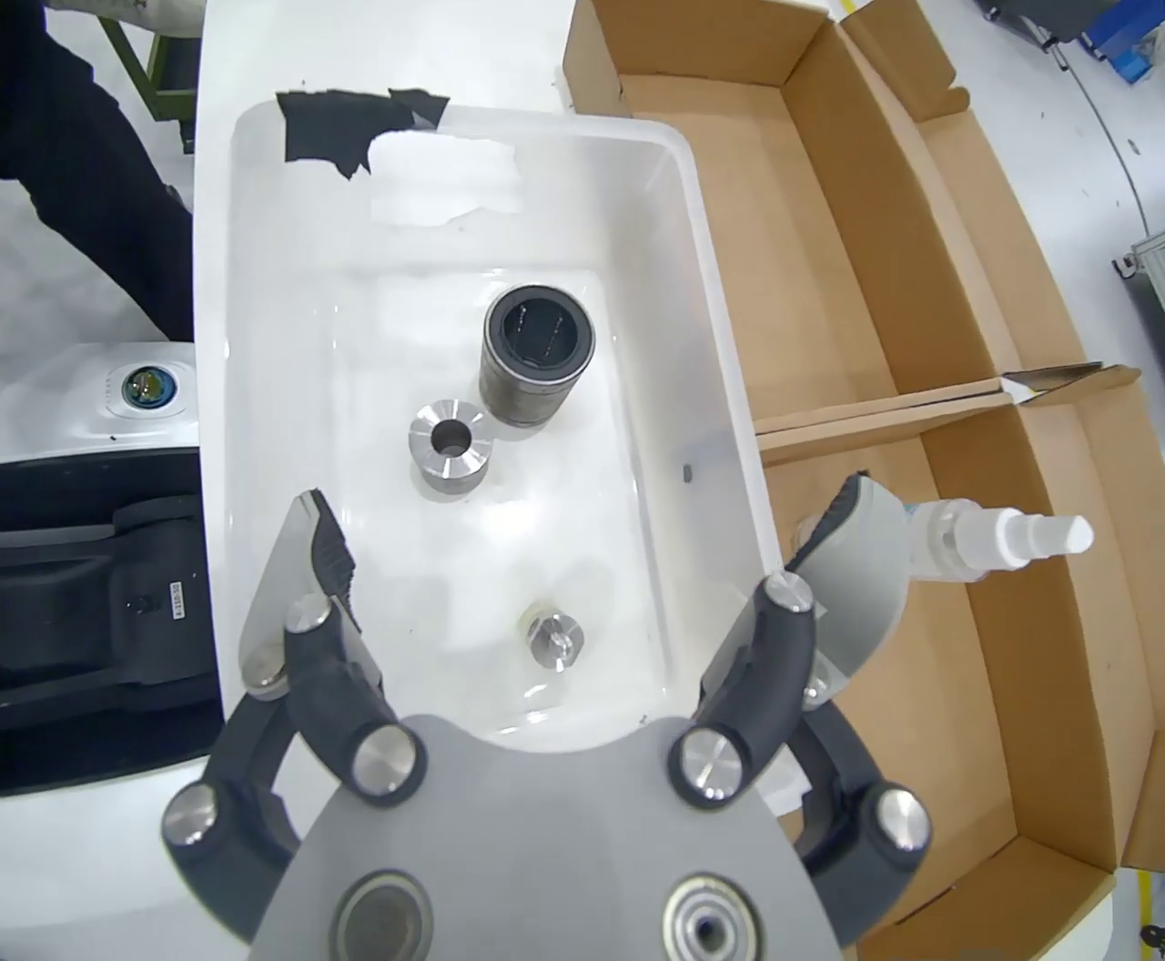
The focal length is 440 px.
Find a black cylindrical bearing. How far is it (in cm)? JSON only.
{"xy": [540, 338], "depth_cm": 22.8}
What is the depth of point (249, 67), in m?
0.271
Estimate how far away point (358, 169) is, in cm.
19.2
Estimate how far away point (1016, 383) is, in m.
0.258
